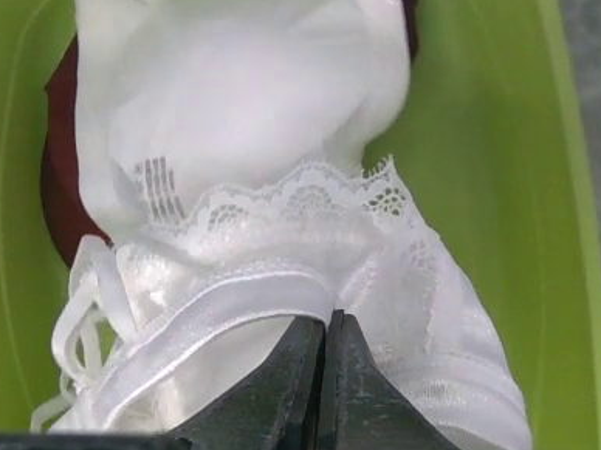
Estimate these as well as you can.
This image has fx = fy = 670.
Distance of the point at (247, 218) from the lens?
approximately 16.4 centimeters

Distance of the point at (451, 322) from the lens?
approximately 16.3 centimeters

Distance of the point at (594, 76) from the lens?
approximately 37.6 centimeters

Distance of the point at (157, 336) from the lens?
approximately 16.0 centimeters

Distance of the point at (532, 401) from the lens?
approximately 32.7 centimeters

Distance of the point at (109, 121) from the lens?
approximately 31.1 centimeters

